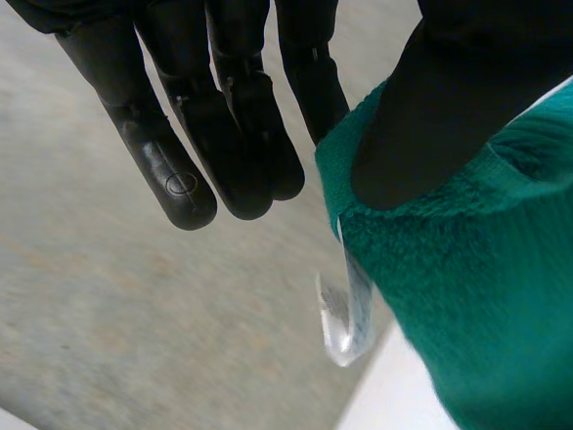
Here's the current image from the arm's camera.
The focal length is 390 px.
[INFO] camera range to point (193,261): 0.669 m
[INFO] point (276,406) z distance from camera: 0.653 m
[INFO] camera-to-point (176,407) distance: 0.637 m
